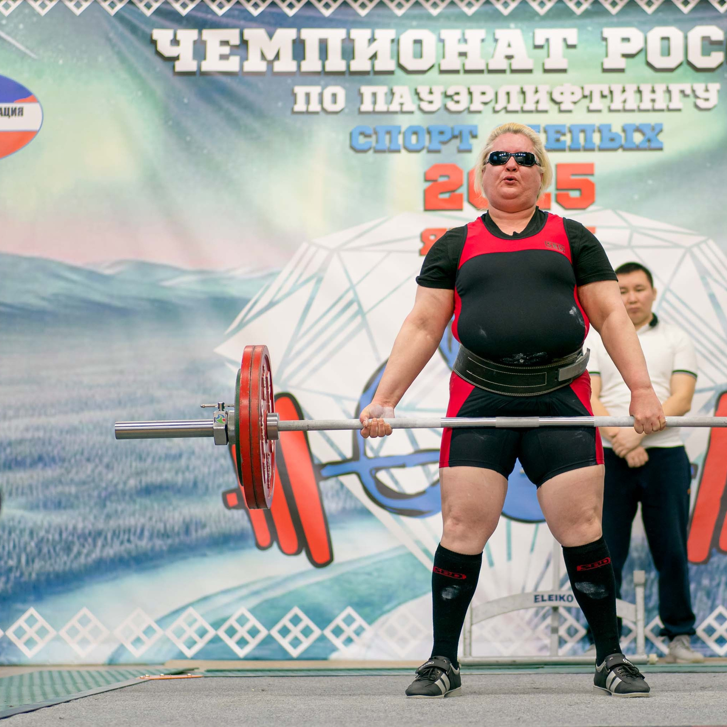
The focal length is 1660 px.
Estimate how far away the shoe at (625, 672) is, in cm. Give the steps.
Edge pixels: (593, 684), (648, 684)
True size parallel to the image plane ≈ 14.8 cm
Size in pixels = 648 − 593 = 55 px
Distance = focal length × true size ÷ size in pixels = 1660 × 14.8 ÷ 55 = 446.7 cm
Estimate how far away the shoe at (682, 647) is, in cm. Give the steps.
Edge pixels: (665, 657), (704, 657)
True size parallel to the image plane ≈ 15.9 cm
Size in pixels = 704 − 665 = 39 px
Distance = focal length × true size ÷ size in pixels = 1660 × 15.9 ÷ 39 = 676.8 cm
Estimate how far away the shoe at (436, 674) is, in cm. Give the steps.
Edge pixels: (405, 691), (461, 691)
True size parallel to the image plane ≈ 15.3 cm
Size in pixels = 461 − 405 = 56 px
Distance = focal length × true size ÷ size in pixels = 1660 × 15.3 ÷ 56 = 453.5 cm
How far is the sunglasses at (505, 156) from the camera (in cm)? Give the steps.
Edge pixels: (486, 158), (537, 160)
True size parallel to the image plane ≈ 14.5 cm
Size in pixels = √((537 − 486)² + (160 − 158)²) = 51 px
Distance = focal length × true size ÷ size in pixels = 1660 × 14.5 ÷ 51 = 472.0 cm
